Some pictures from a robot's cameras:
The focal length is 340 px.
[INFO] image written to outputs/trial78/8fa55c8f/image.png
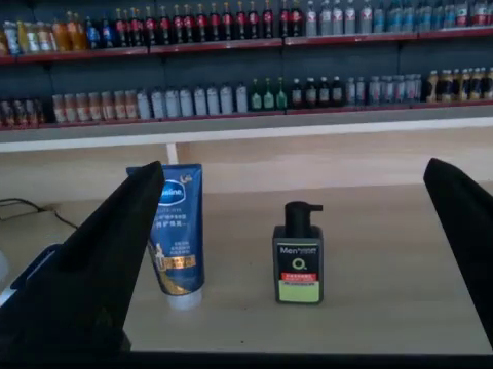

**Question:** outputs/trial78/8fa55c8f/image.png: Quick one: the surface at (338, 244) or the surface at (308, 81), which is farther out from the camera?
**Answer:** The surface at (308, 81)

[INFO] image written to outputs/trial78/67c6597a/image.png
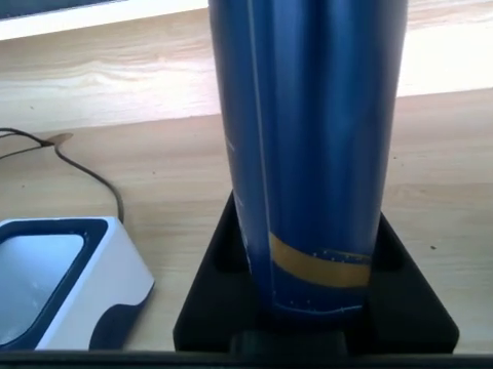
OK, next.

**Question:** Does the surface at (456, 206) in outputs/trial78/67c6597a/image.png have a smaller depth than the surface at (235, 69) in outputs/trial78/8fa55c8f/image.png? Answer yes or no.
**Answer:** Yes

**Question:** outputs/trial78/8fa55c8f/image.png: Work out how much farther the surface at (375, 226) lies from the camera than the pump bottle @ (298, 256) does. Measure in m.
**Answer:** About 0.18 meters

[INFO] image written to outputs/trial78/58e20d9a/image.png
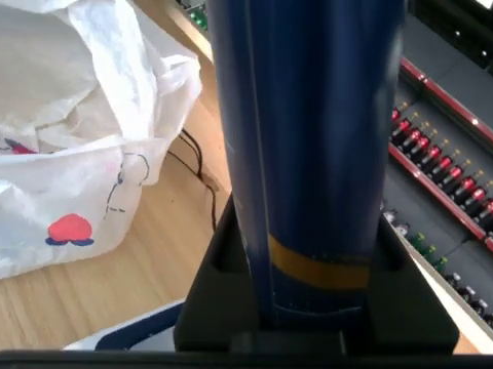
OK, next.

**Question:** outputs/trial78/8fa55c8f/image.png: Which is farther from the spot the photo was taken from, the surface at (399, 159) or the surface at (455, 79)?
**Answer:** The surface at (455, 79)

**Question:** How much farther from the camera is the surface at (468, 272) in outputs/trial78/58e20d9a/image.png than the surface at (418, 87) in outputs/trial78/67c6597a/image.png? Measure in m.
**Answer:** 1.24 meters

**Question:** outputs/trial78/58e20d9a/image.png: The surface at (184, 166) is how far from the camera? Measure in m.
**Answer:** About 0.55 meters

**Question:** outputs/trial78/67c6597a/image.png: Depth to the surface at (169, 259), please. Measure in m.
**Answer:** About 0.27 meters

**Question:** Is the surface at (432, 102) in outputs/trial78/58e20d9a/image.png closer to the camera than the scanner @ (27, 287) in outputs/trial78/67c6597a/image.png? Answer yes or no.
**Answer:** No

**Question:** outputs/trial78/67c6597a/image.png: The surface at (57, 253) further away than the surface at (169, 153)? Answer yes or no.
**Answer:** No

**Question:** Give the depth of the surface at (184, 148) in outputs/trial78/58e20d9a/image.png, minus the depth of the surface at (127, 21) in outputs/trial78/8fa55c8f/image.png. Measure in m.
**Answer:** -1.35 meters

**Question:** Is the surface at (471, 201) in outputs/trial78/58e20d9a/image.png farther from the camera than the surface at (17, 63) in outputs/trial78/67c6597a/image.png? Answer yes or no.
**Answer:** Yes

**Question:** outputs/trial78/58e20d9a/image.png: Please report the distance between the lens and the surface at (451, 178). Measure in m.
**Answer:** About 1.62 meters

